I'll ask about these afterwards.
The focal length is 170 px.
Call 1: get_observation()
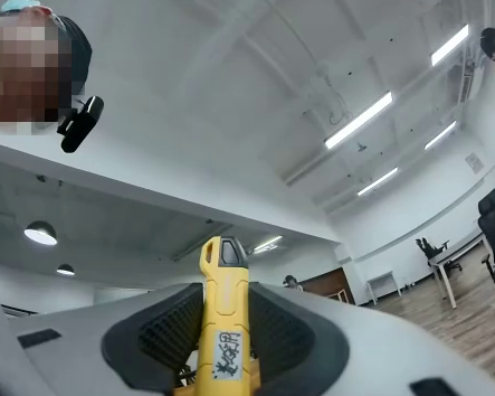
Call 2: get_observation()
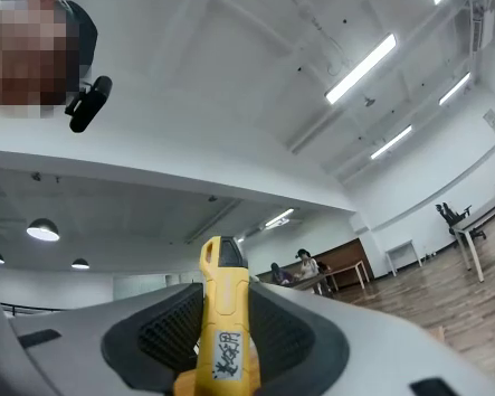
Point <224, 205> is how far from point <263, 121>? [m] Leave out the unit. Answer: 2.99
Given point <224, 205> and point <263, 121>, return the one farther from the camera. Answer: point <224, 205>
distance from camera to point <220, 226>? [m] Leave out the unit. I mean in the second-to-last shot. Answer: 5.42
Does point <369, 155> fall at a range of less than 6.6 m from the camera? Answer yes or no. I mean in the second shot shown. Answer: yes
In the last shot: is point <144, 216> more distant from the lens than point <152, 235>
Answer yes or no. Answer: no
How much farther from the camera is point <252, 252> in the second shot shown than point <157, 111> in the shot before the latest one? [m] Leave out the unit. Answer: 6.30
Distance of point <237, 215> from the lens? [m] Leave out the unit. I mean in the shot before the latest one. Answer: 2.00
